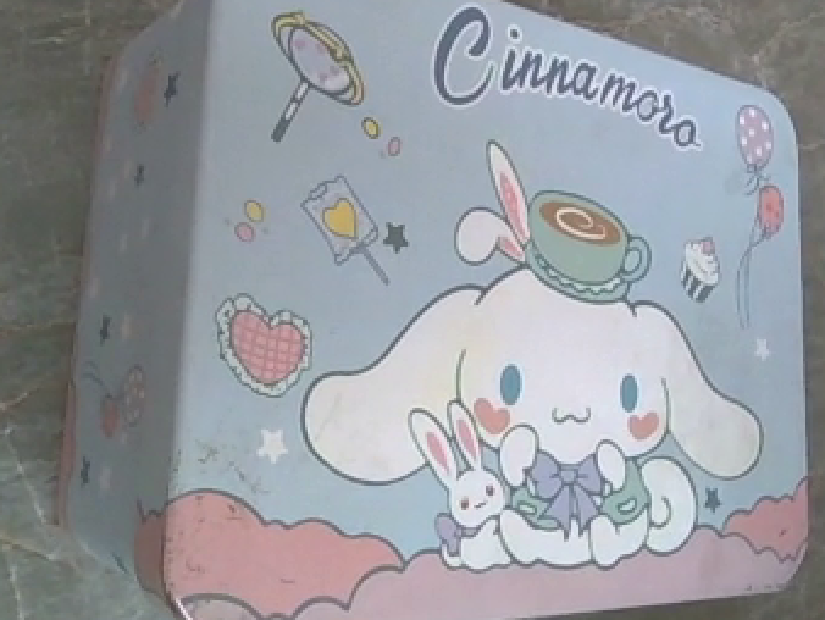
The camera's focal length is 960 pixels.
Input: How far ahead, along the approach direction, is the tin at (443,303) from the gripper fingers?
Output: 9.4 cm
Input: Tell me whether the tin at (443,303) sits left of the fingers. Reply YES or NO.
Output: NO
